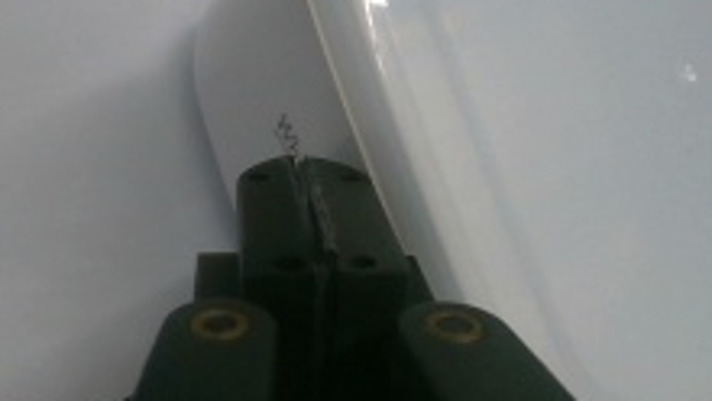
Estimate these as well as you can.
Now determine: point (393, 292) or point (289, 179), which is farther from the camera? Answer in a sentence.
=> Point (289, 179) is further.
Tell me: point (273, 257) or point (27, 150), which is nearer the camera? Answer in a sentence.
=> The closer one is point (273, 257).
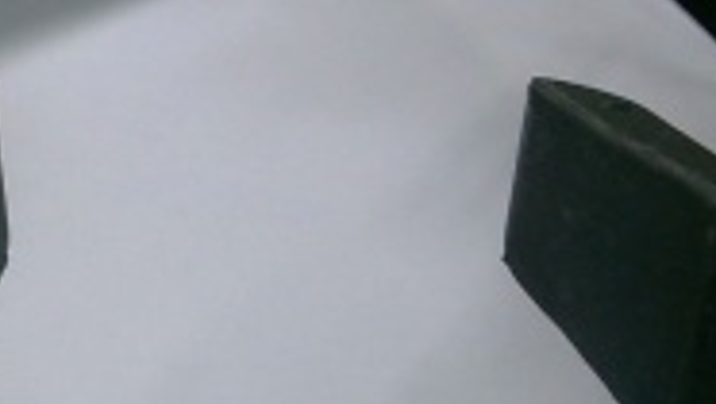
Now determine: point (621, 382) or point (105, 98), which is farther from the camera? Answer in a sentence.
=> Point (105, 98) is further.
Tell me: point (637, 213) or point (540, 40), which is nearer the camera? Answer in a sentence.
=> The closer one is point (637, 213).
